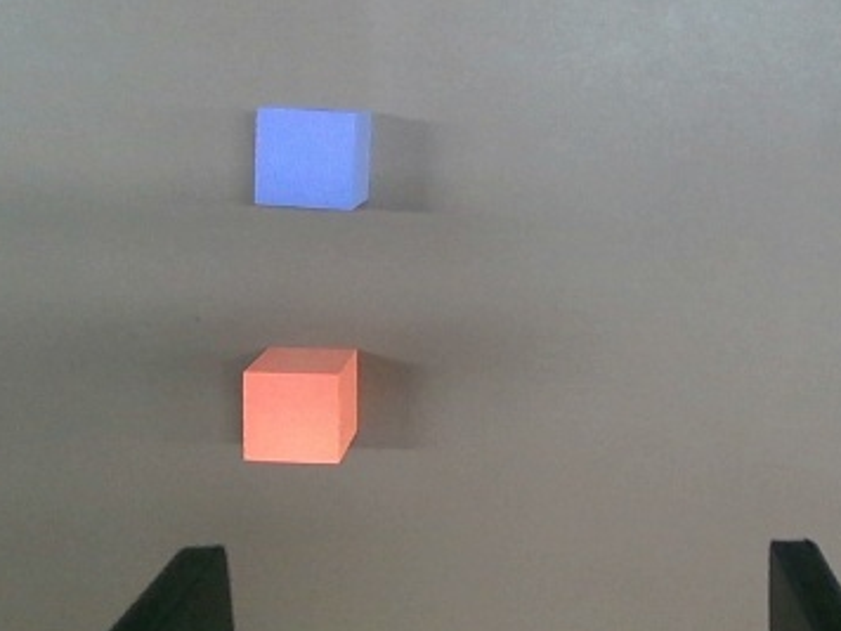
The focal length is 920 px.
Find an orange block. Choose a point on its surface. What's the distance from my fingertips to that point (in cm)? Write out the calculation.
Where the fingertips would meet: pixel (500, 558), depth ≈ 16.4 cm
Orange block: pixel (301, 388), depth ≈ 58.4 cm
Forward = object depth - fingertip depth = 58.4 - 16.4 = 42.0 cm
Right of the fingertips ≈ -15.5 cm
Down from the fingertips ≈ 4.4 cm
Distance = √(forward² + right² + down²) = √(42.0² + (-15.5)² + 4.4²) = 45.0 cm
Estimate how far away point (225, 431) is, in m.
0.647
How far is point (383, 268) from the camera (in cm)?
63.2
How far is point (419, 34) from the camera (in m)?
0.607
